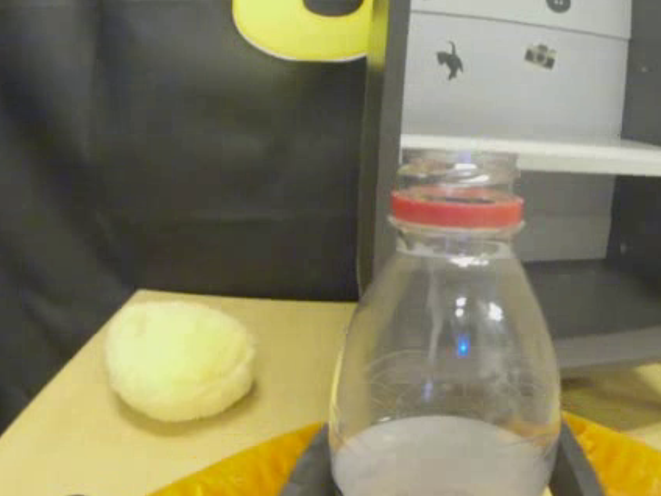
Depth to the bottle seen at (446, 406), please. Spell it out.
ten centimetres
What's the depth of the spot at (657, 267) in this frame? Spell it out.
fifty-two centimetres
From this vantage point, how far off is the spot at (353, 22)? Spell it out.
sixty-eight centimetres
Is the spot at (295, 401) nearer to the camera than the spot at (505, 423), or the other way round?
the spot at (505, 423)
